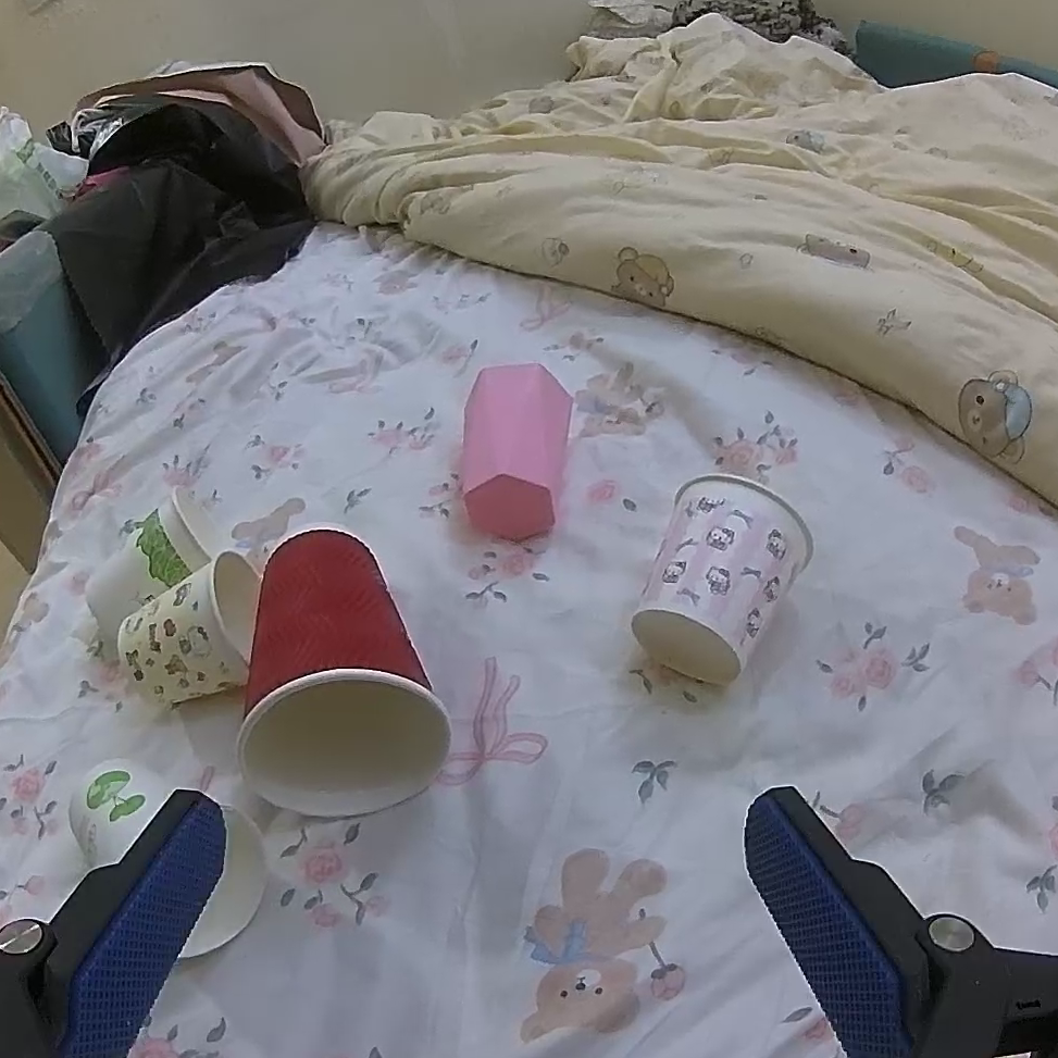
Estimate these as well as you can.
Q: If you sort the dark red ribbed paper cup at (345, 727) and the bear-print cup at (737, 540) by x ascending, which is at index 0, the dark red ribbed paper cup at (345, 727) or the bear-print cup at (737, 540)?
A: the dark red ribbed paper cup
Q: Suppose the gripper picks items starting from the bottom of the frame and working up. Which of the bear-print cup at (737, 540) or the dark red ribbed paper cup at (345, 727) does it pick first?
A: the dark red ribbed paper cup
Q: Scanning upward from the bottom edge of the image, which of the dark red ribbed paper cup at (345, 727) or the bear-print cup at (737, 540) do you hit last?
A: the bear-print cup
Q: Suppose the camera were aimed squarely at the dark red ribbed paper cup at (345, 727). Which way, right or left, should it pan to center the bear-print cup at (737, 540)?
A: right
